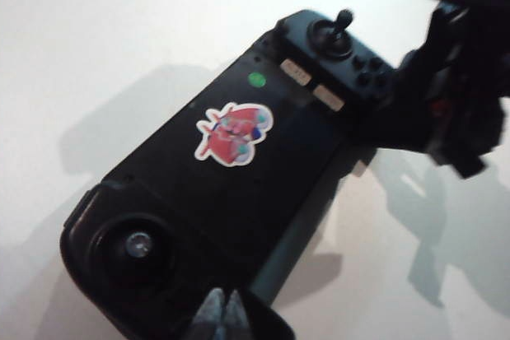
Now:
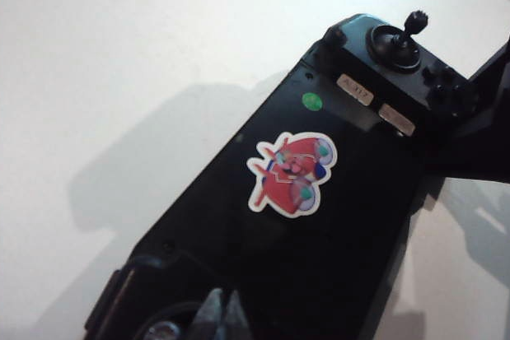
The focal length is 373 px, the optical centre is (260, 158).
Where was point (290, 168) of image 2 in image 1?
[231, 130]
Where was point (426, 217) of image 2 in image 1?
[355, 179]
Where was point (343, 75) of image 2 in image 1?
[286, 60]
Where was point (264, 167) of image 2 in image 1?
[210, 128]
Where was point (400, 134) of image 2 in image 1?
[329, 110]
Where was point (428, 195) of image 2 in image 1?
[360, 162]
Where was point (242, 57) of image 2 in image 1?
[207, 42]
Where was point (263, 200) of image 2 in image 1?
[206, 152]
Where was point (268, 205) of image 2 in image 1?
[210, 156]
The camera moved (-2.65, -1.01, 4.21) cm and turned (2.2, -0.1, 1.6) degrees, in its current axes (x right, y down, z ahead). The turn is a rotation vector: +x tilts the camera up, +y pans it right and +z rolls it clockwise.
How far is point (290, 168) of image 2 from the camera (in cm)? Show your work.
Same point in image 1: (231, 130)
Lens distortion: small
Corrected for the turn = (231, 130) rotated by (-2.2, 0.1, -1.6) degrees = (231, 145)
Shift in x = 231 − 290 = -59 px
Pixels from centre = 231 − 260 = -29 px
Depth = (focal length × move right − pixels from centre × move ahead) / shift = (373 × (-2.65) − (-29) × 4.21) / (-59) = (-988.45 − (-122.09)) / (-59) = -866.36 / (-59) = 14.7 cm
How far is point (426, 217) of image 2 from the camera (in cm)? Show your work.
Same point in image 1: (355, 179)
Lens distortion: small
Corrected for the turn = (355, 179) rotated by (-2.2, 0.1, -1.6) degrees = (357, 191)
Shift in x = 357 − 426 = -69 px
Pixels from centre = 357 − 260 = 97 px
Depth = (focal length × move right − pixels from centre × move ahead) / shift = (373 × (-2.65) − 97 × 4.21) / (-69) = (-988.45 − 408.37) / (-69) = -1396.82 / (-69) = 20.2 cm
